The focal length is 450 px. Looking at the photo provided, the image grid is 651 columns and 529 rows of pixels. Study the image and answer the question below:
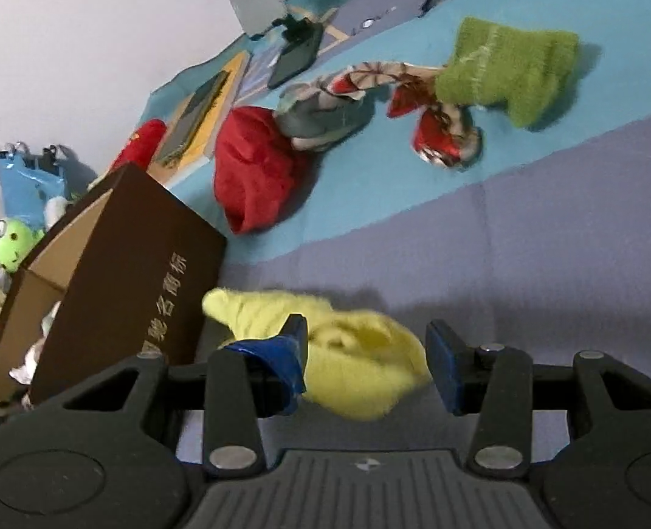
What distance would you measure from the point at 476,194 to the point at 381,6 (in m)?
0.336

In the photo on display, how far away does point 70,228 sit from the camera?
0.438 m

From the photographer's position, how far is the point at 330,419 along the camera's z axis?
228mm

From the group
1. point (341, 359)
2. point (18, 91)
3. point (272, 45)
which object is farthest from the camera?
point (18, 91)

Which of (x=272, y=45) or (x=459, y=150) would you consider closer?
(x=459, y=150)

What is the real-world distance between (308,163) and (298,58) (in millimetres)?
222

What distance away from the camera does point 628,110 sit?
0.191 meters

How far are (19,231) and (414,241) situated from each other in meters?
0.986

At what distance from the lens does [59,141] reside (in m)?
0.898

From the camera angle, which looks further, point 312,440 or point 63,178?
point 63,178

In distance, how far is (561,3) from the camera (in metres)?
0.262

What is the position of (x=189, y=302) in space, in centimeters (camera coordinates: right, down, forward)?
(-10.7, 3.1, 34.5)

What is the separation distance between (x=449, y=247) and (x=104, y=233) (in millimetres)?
233

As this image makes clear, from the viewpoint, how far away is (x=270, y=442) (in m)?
0.246

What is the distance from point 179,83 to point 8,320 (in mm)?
488

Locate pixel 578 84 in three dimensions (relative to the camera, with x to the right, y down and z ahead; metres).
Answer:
(0.148, -0.104, 0.222)

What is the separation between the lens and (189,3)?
23.74 inches

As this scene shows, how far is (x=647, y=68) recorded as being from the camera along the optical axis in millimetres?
191

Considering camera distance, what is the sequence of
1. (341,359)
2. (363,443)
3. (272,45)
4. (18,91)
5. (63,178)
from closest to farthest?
(341,359) → (363,443) → (272,45) → (18,91) → (63,178)

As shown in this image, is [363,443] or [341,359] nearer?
[341,359]

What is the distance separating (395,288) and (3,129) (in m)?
1.095

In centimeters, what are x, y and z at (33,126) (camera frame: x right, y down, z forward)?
(-68.9, -29.5, 86.0)

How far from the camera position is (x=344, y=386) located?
0.579 ft
